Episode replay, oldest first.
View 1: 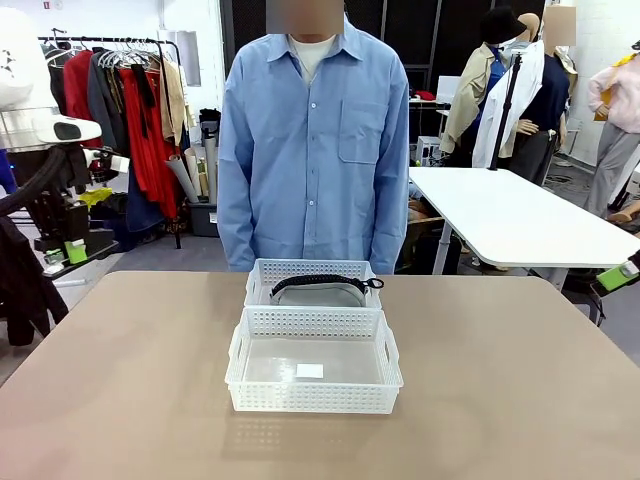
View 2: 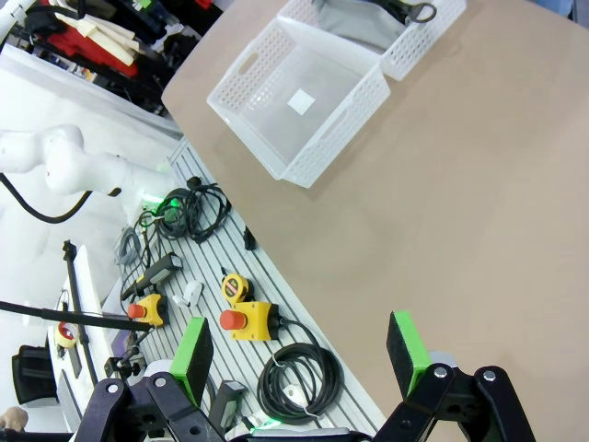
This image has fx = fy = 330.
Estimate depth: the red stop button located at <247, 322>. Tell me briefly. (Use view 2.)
606 mm or so.

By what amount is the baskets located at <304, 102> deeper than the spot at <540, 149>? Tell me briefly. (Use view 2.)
Approximately 236 mm.

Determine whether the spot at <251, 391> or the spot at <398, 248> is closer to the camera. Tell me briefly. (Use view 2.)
That would be the spot at <398, 248>.

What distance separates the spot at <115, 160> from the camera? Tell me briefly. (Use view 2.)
Around 822 mm.

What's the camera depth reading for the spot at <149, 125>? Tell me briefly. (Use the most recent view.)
Roughly 1897 mm from the viewpoint.

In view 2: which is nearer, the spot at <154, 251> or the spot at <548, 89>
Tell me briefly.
Looks like the spot at <548, 89>.

